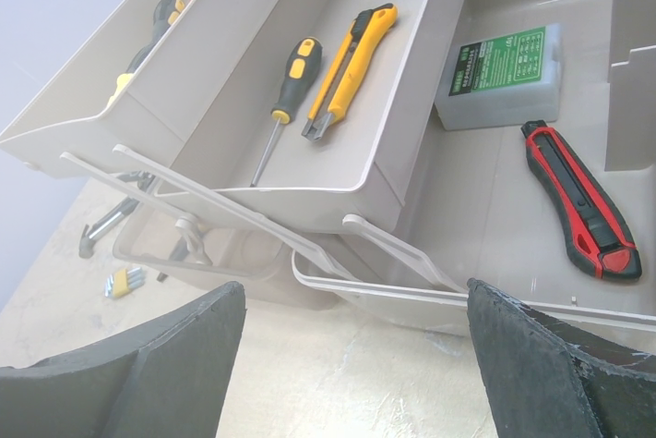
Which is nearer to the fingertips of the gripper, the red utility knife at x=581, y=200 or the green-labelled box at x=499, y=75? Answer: the red utility knife
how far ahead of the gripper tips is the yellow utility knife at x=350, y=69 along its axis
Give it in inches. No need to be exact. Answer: 8 inches
